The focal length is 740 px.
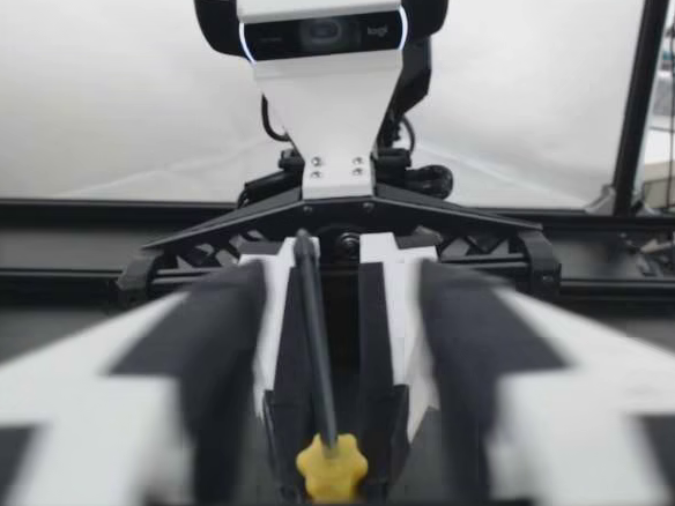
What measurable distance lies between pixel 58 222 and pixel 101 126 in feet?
0.41

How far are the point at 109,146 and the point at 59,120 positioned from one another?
6.0cm

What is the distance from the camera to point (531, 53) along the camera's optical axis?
80.5 centimetres

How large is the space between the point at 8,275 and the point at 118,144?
0.25m

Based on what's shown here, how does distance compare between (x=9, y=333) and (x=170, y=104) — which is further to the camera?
(x=170, y=104)

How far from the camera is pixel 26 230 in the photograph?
77.2cm

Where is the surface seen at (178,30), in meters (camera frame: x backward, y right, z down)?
(-0.806, -0.174, -0.244)

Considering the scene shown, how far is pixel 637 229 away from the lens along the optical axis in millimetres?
790

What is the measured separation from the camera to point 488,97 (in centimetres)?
85.9

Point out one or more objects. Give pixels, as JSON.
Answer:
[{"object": "shaft", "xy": [313, 337]}]

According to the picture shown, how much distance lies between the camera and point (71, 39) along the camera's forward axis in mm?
789

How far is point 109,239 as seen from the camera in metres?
0.75

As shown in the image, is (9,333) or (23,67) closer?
(9,333)

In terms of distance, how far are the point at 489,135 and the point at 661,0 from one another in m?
0.24

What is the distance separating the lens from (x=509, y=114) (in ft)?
2.80

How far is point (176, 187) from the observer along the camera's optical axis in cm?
89.5

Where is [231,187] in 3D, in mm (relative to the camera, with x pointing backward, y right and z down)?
(-909, -130, -80)
